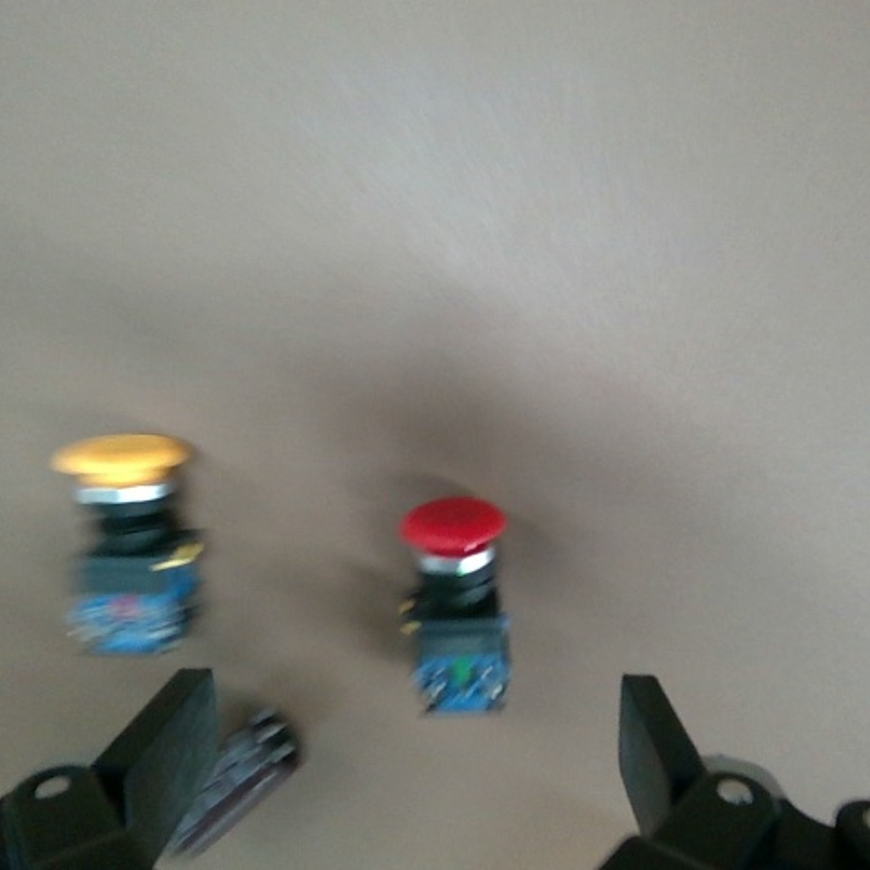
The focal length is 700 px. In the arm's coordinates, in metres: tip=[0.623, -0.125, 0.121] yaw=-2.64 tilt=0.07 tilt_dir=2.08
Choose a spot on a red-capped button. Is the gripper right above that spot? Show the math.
Red-capped button: at (448, 526)
Going straight down, the gripper lands at: (437, 553)
Error right in the image: about 0.004 m
Error up in the image: about 0.009 m
Image right, in the arm's axes = (cos(yaw), sin(yaw)) = (cos(-2.64), sin(-2.64)) = (-0.877, -0.481)
Image up, in the arm's axes = (-sin(yaw), cos(yaw)) = (0.481, -0.877)
Move = error right * image right + error up * image up = 0.004 * (-0.877, -0.481) + 0.009 * (0.481, -0.877) = (0.001, -0.010) m
Target = tip + move = (0.623, -0.125) + (0.001, -0.010) = (0.624, -0.135) m
Distance to move = sqrt(0.001^2 + (-0.010)^2) = 0.010 m
Lined up (within 0.02 m)? 0.010 < 0.02, so yes
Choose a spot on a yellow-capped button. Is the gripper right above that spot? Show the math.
Yellow-capped button: at (113, 461)
Going straight down, the gripper lands at: (437, 553)
Error right in the image: about -0.115 m
Error up in the image: about 0.037 m
Image right, in the arm's axes = (cos(yaw), sin(yaw)) = (cos(-2.64), sin(-2.64)) = (-0.877, -0.481)
Image up, in the arm's axes = (-sin(yaw), cos(yaw)) = (0.481, -0.877)
Move = error right * image right + error up * image up = -0.115 * (-0.877, -0.481) + 0.037 * (0.481, -0.877) = (0.119, 0.023) m
Target = tip + move = (0.623, -0.125) + (0.119, 0.023) = (0.742, -0.102) m
Distance to move = sqrt(0.119^2 + 0.023^2) = 0.121 m
Lined up (within 0.02 m)? 0.121 >= 0.02, so no
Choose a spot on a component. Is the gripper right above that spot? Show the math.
Component: at (455, 620)
Going straight down, the gripper lands at: (437, 553)
Error right in the image: about 0.006 m
Error up in the image: about -0.027 m
Image right, in the arm's axes = (cos(yaw), sin(yaw)) = (cos(-2.64), sin(-2.64)) = (-0.877, -0.481)
Image up, in the arm's axes = (-sin(yaw), cos(yaw)) = (0.481, -0.877)
Move = error right * image right + error up * image up = 0.006 * (-0.877, -0.481) + (-0.027) * (0.481, -0.877) = (-0.018, 0.021) m
Target = tip + move = (0.623, -0.125) + (-0.018, 0.021) = (0.605, -0.104) m
Distance to move = sqrt((-0.018)^2 + 0.021^2) = 0.028 m
Lined up (within 0.02 m)? 0.028 >= 0.02, so no
